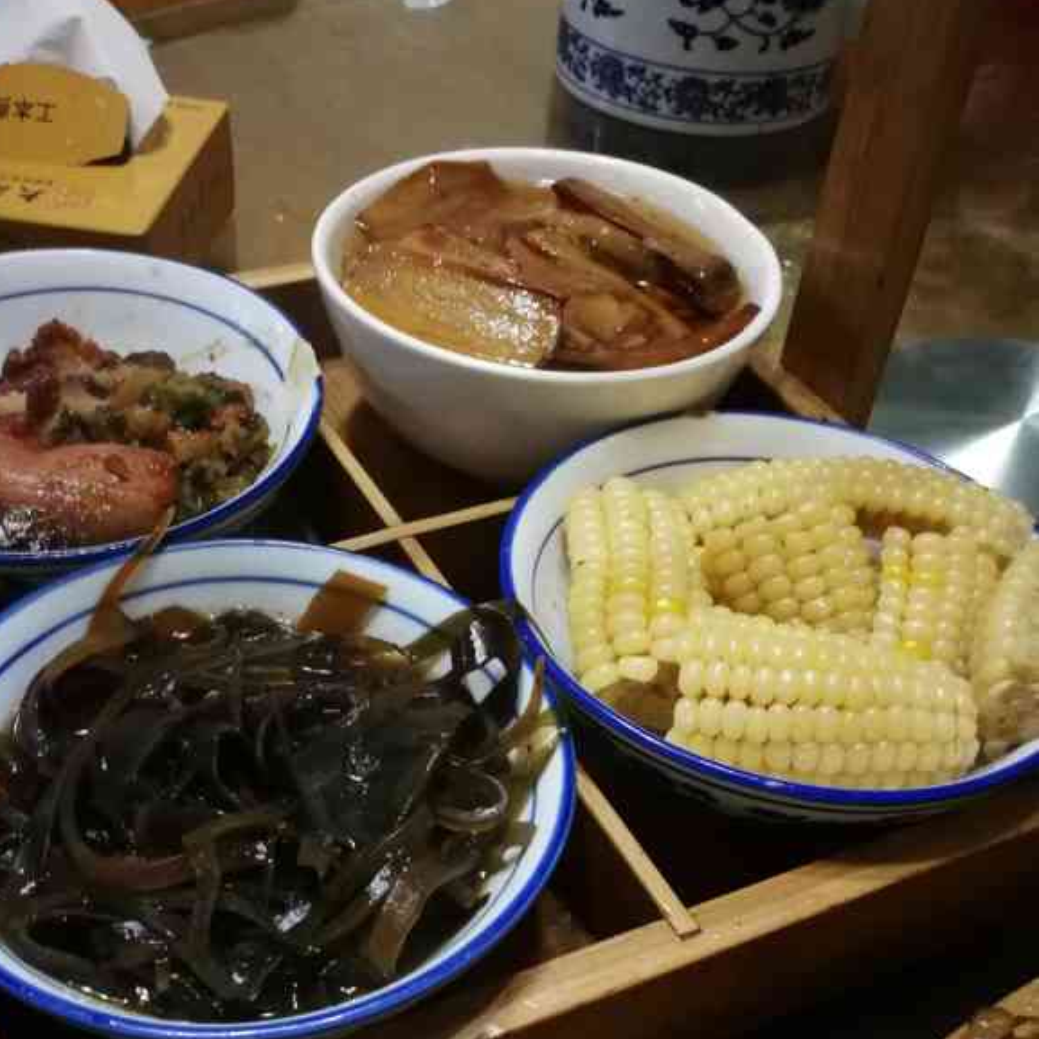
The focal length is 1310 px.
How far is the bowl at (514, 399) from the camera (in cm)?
44.4
